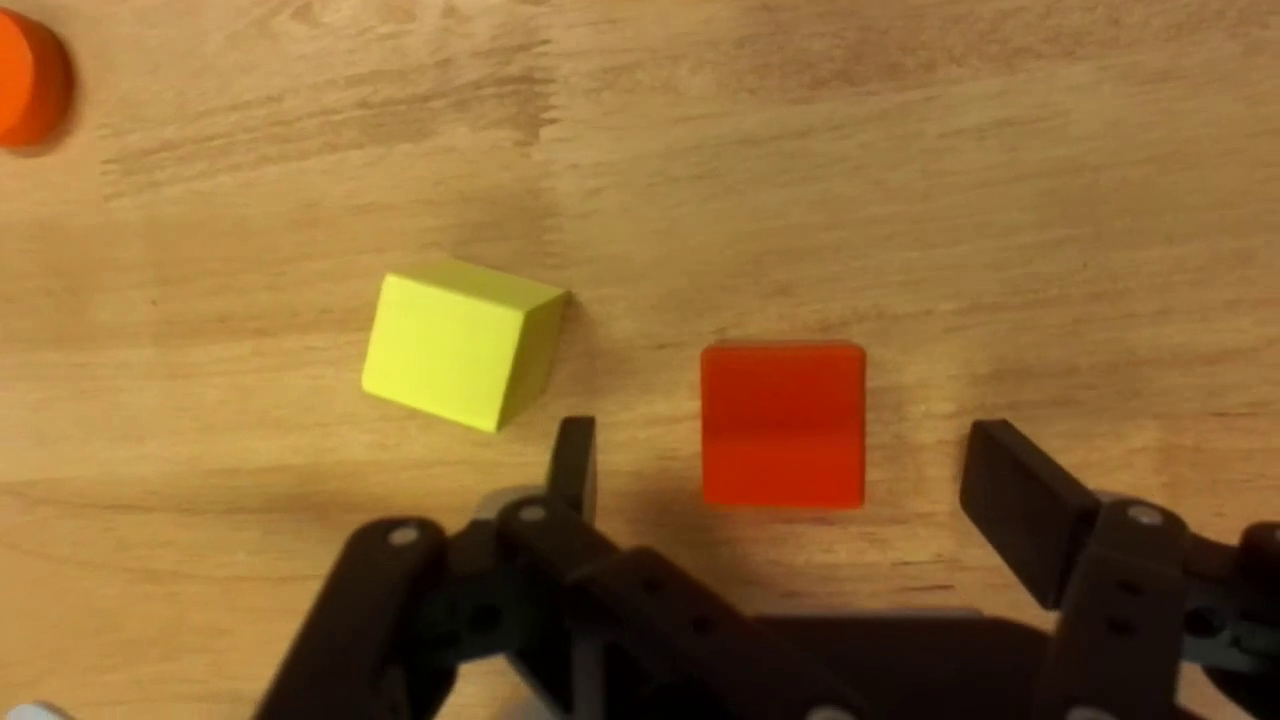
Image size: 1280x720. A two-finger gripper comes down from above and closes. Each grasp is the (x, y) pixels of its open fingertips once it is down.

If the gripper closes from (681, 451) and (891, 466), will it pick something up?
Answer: Yes

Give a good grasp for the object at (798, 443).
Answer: [[669, 410], [908, 413]]

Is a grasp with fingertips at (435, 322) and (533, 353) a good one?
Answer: No

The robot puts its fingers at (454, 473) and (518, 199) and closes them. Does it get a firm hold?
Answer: Yes

